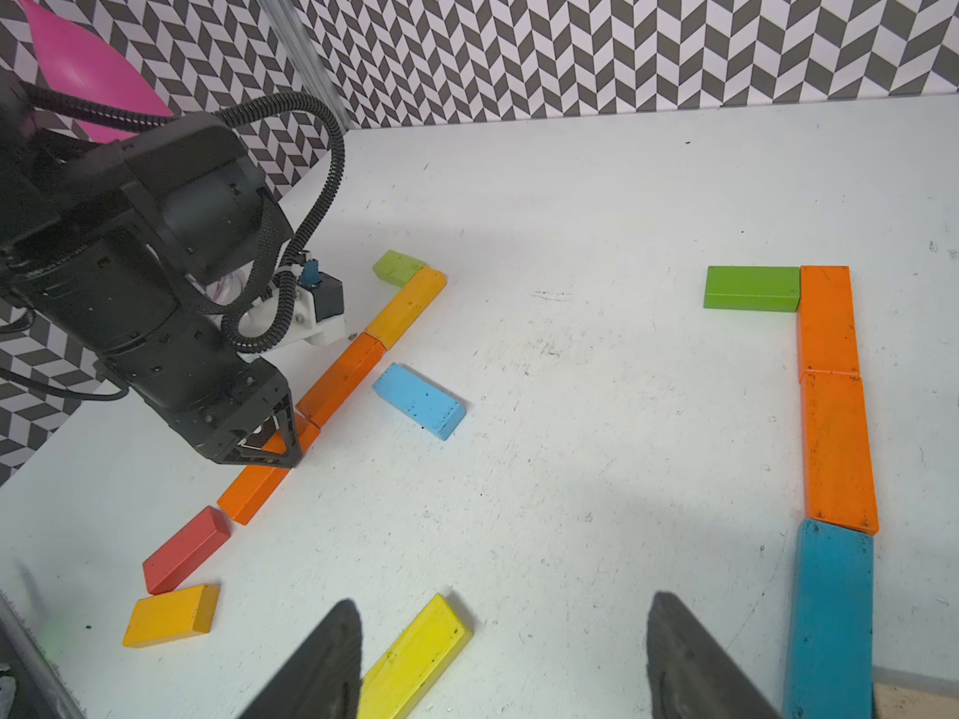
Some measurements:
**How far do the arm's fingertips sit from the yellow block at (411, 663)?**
About 18.3 cm.

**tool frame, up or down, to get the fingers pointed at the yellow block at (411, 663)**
Down.

